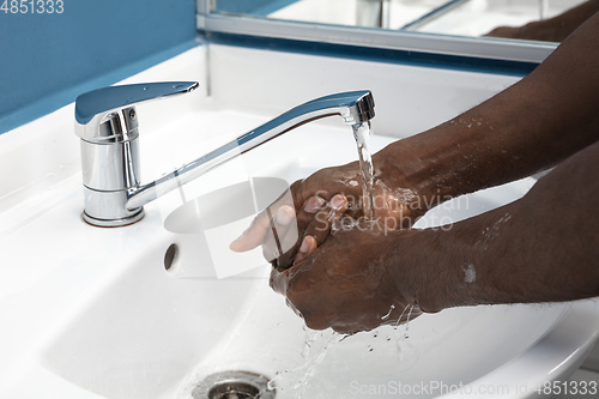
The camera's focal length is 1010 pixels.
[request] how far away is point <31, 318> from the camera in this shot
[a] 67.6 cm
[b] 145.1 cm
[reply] a
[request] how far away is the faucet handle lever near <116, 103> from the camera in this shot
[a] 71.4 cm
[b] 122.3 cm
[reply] a
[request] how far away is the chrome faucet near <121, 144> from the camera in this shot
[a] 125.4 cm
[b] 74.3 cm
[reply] b
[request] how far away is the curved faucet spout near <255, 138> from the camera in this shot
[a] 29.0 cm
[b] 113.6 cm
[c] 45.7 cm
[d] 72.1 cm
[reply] d
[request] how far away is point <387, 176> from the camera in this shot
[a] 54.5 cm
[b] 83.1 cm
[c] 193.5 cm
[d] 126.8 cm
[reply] b
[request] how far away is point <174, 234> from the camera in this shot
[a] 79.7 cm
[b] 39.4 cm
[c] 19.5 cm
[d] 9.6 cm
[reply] a
